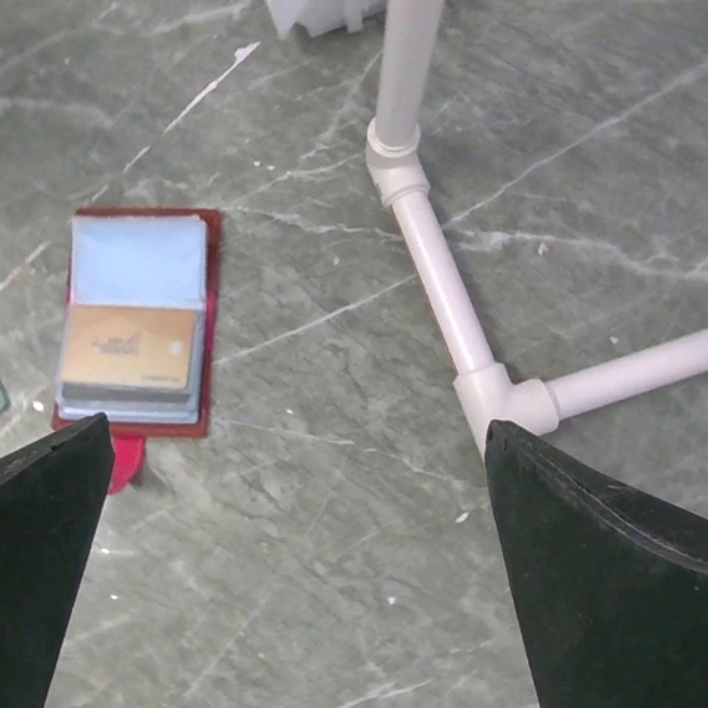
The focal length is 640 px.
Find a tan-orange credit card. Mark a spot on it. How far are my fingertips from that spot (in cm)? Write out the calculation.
Where the fingertips would meet: pixel (294, 431), depth ≈ 14.9 cm
Tan-orange credit card: pixel (127, 342), depth ≈ 42.5 cm
Ahead = object depth − fingertip depth = 42.5 − 14.9 = 27.6 cm
Right of the fingertips ≈ -12.2 cm
Down from the fingertips ≈ -2.4 cm
Total distance = √(ahead² + right² + down²) = √(27.6² + (-12.2)² + (-2.4)²) = 30.3 cm
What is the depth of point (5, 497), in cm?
10.0
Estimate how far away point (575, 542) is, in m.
0.096
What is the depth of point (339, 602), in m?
0.399
